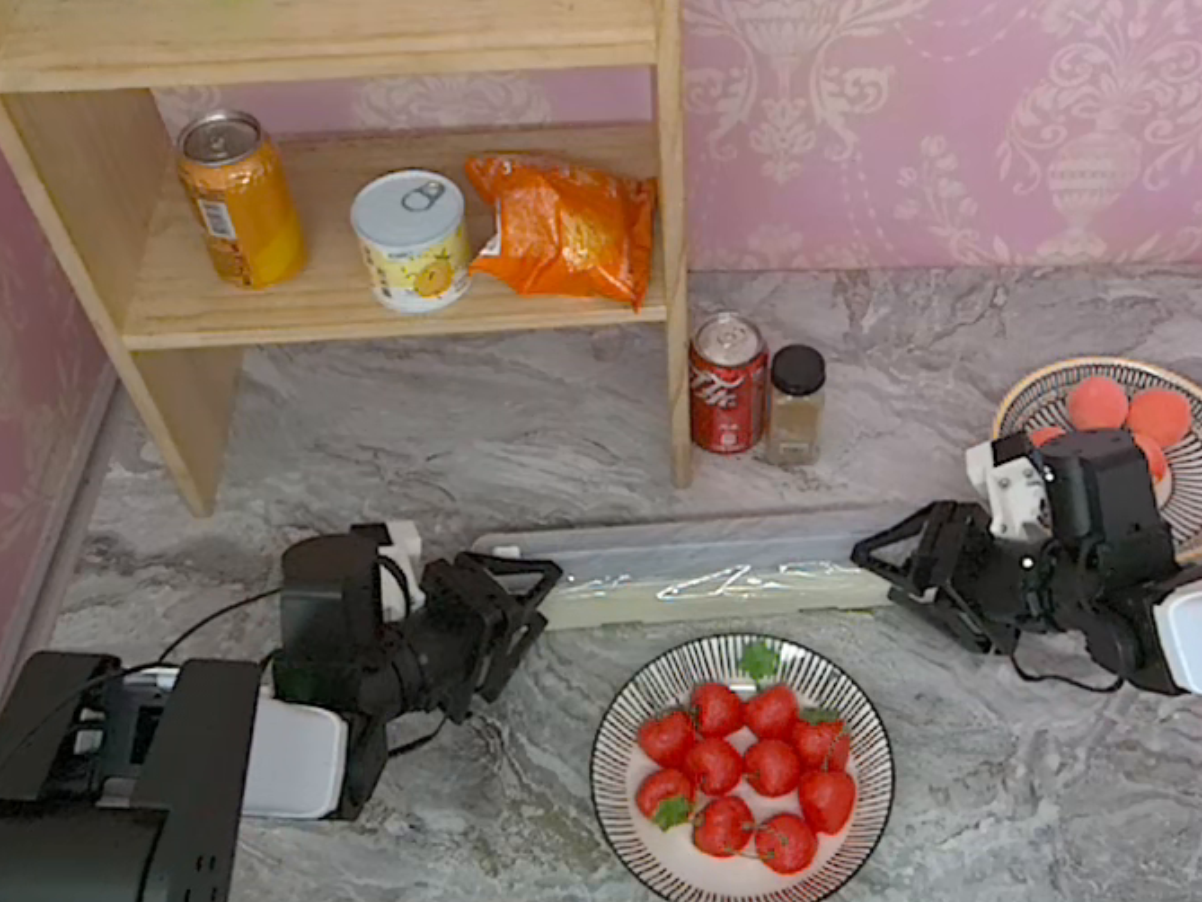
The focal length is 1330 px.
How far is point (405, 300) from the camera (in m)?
0.907
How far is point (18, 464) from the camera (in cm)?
109.0
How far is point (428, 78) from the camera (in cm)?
109.8
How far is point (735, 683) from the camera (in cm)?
95.2
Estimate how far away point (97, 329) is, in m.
0.898
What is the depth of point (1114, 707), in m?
0.962
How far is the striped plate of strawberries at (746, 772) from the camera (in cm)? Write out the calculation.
Edges: (593, 772), (899, 772)
Physical size: about 20.6 cm
Apparent size = 899 - 593 = 306 px
Depth = focal length * physical size / apparent size = 1330 * 20.6 / 306 = 89.5 cm
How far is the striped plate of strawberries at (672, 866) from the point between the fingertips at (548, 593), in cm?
21.0
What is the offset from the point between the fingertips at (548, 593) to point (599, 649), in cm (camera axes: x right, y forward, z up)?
3.4, 3.0, -4.6
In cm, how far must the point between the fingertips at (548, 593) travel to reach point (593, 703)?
8.6
